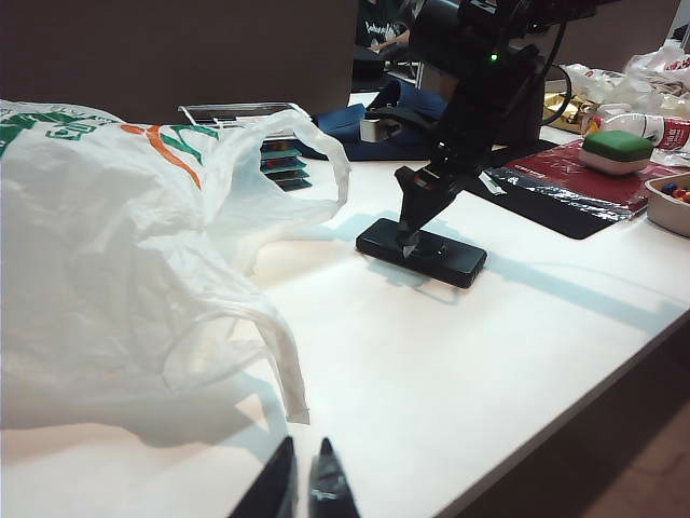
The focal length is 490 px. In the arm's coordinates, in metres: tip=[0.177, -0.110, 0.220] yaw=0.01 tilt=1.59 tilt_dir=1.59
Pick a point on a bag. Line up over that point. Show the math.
Bag: pixel (135, 223)
Where the gripper would land: below the picture
Offset right in the picture ~ -0.128 m
Offset up in the picture ~ 0.208 m
Picture right, in the arm's axes = (cos(yaw), sin(yaw)) = (cos(0.01), sin(0.01)) = (1.000, 0.010)
Picture up, in the arm's axes = (-sin(yaw), cos(yaw)) = (-0.010, 1.000)
Move = offset right * picture right + offset up * picture up = -0.128 * (1.000, 0.010) + 0.208 * (-0.010, 1.000) = (-0.130, 0.207) m
Target = tip + move = (0.177, -0.110) + (-0.130, 0.207) = (0.047, 0.097) m
Distance to move = sqrt((-0.130)**2 + 0.207**2) = 0.244 m
Lined up before moving (within 0.02 m)? 0.244 >= 0.02, so no
